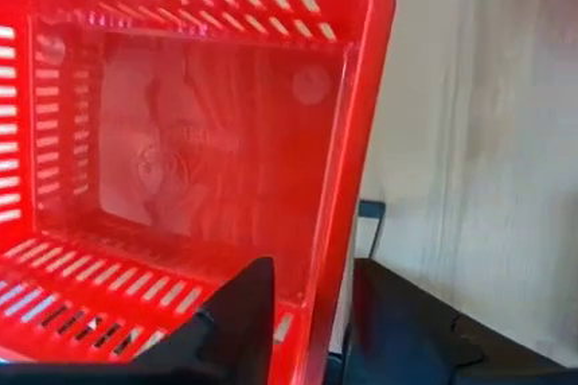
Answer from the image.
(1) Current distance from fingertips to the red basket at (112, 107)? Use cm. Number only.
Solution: 12.0
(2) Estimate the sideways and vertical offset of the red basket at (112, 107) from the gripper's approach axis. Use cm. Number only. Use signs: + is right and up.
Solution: (-8.0, 3.2)
